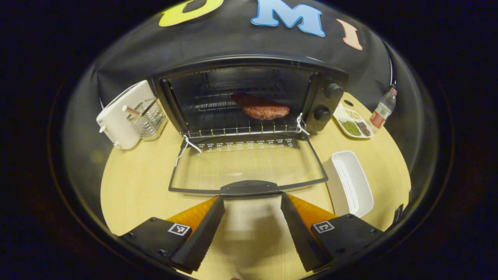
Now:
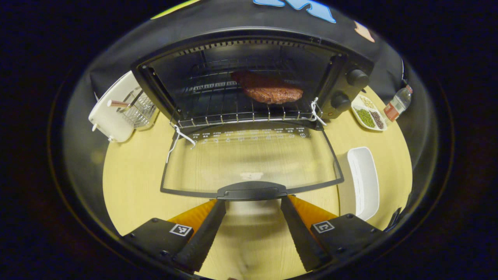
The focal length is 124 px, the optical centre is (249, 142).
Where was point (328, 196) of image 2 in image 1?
[320, 198]
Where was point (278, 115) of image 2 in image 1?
[269, 129]
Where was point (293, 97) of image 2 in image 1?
[281, 113]
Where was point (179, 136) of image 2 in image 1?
[187, 145]
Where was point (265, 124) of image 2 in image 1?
[259, 136]
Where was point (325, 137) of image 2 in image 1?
[310, 146]
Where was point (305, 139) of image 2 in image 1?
[294, 149]
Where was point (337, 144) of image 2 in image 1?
[323, 152]
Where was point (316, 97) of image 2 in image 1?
[301, 112]
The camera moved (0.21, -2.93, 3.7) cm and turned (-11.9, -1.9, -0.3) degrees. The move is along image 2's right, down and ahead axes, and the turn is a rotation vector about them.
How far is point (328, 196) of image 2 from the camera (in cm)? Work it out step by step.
Same point in image 1: (320, 198)
Lens distortion: too large to triangulate
Estimated depth ≈ 15.7 cm
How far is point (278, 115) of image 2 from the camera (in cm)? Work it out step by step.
Same point in image 1: (269, 129)
Lens distortion: too large to triangulate
Estimated depth ≈ 18.1 cm
